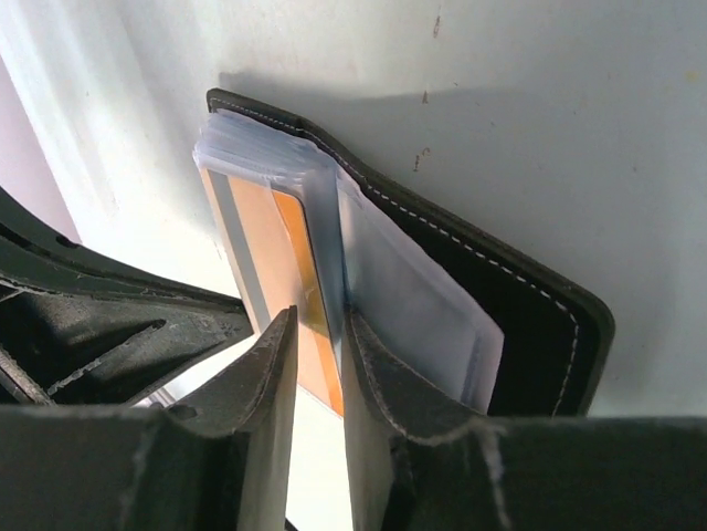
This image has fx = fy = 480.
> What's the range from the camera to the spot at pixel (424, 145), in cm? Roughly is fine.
12 cm
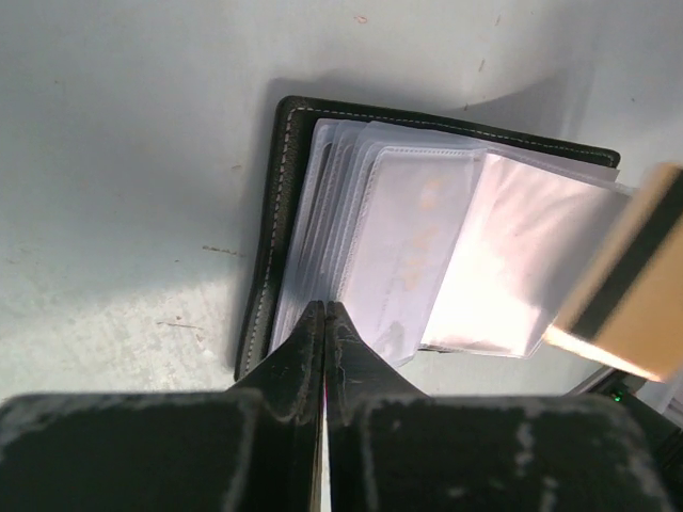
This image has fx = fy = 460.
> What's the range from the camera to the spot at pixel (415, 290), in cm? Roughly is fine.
17 cm
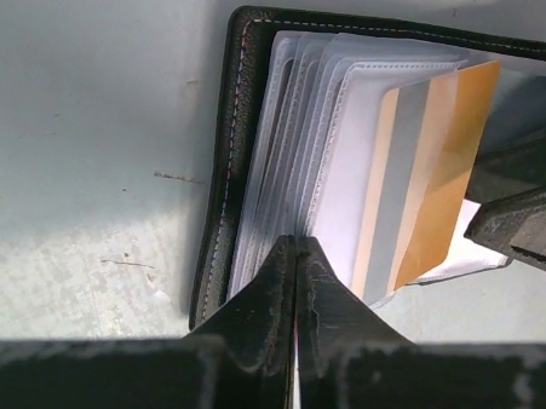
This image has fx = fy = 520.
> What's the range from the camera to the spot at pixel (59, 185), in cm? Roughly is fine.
13 cm
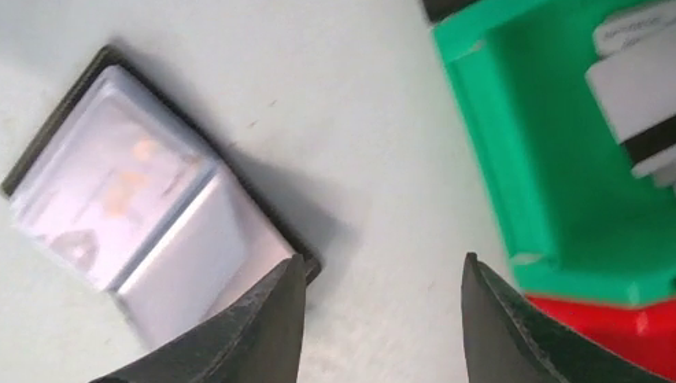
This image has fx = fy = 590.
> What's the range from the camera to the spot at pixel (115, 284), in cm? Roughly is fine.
32 cm
